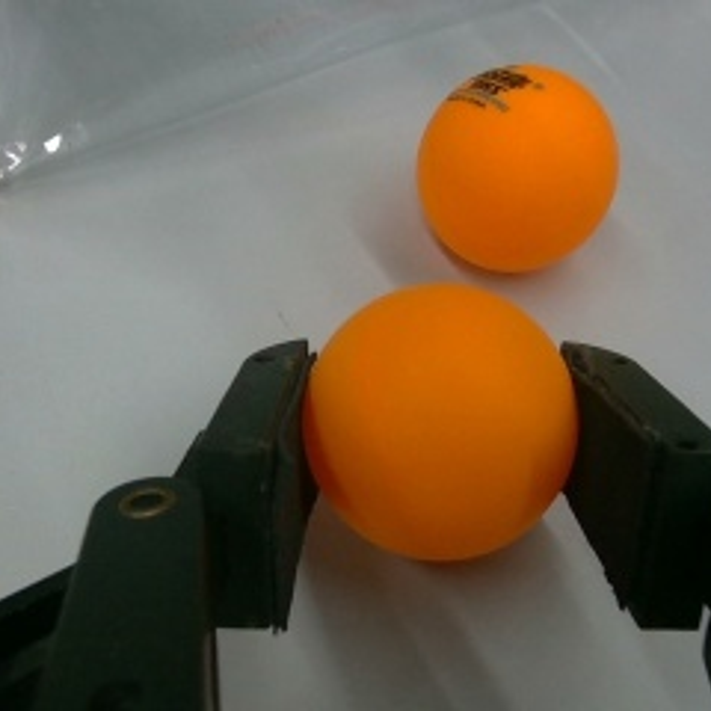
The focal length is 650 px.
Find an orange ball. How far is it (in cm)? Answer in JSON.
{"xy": [439, 419], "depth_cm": 6.9}
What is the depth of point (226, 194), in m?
0.145
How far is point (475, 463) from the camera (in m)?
0.069
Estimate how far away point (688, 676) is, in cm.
10.5
